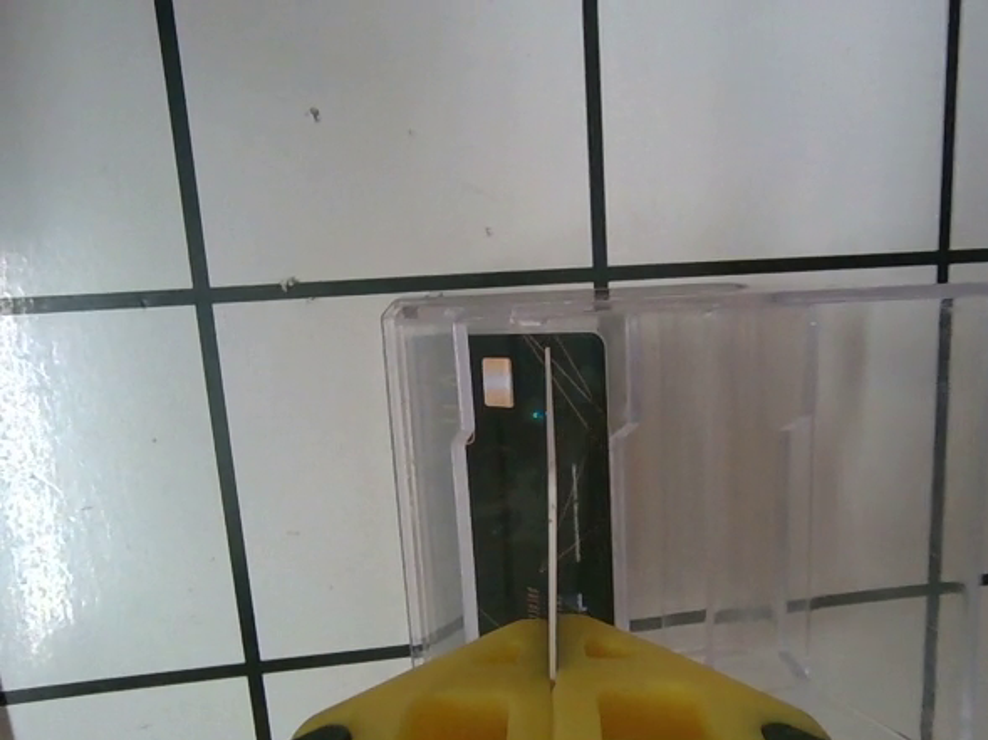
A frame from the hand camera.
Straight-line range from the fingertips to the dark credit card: 5.9 centimeters.
